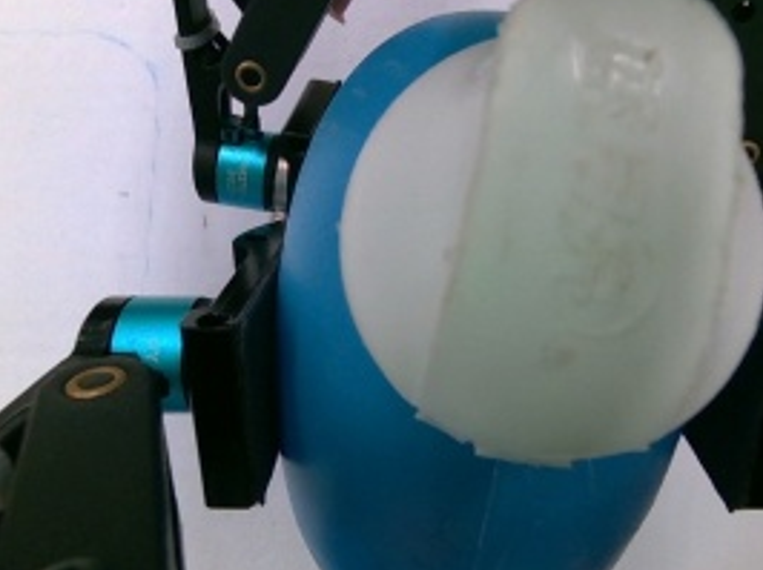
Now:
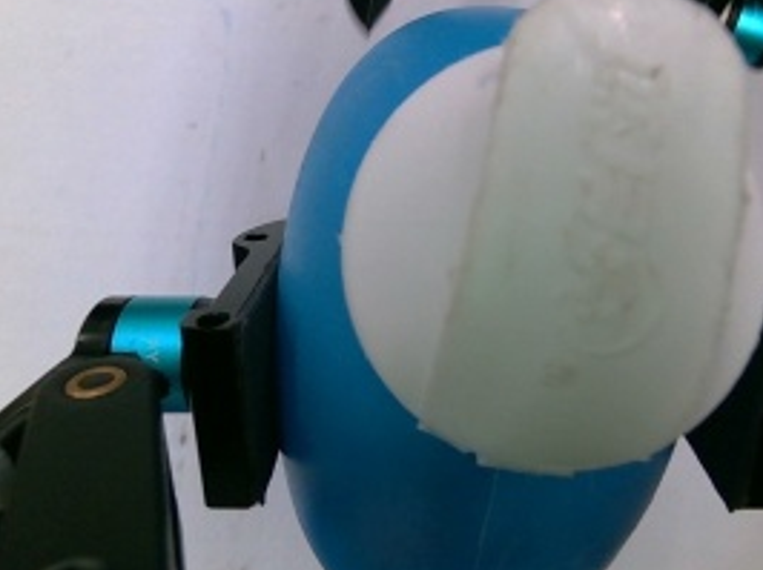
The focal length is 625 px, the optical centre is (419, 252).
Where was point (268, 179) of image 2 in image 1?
[212, 246]
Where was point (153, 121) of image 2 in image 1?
[81, 193]
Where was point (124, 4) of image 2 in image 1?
[38, 65]
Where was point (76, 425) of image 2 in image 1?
on the gripper
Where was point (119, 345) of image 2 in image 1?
on the gripper
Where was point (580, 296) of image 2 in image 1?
moved
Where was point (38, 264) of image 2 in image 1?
out of view
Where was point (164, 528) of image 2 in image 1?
on the gripper
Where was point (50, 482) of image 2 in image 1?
on the gripper
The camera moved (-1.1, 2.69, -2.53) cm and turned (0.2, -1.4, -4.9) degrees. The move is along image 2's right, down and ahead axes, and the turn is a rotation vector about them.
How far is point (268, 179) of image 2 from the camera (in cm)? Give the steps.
In image 1: (212, 246)
Lens distortion: small
Without the rotation = (212, 246) rotated by (-0.2, 1.4, 4.9) degrees = (230, 231)
Parallax in y = 231 - 179 = 52 px
Pixels from centre = 231 - 252 = -21 px
Depth = (focal length * move down - pixels from centre * move ahead) / parallax = (625 * 2.69 - (-21) * (-2.53)) / 52 = (1681.25 - 53.13) / 52 = 1628.12 / 52 = 31.3 cm
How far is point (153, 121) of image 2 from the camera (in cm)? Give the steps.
In image 1: (81, 193)
Lens distortion: small
Without the rotation = (81, 193) rotated by (-0.2, 1.4, 4.9) degrees = (107, 168)
Parallax in y = 168 - 121 = 47 px
Pixels from centre = 168 - 252 = -84 px
Depth = (focal length * move down - pixels from centre * move ahead) / parallax = (625 * 2.69 - (-84) * (-2.53)) / 47 = (1681.25 - 212.52) / 47 = 1468.73 / 47 = 31.2 cm
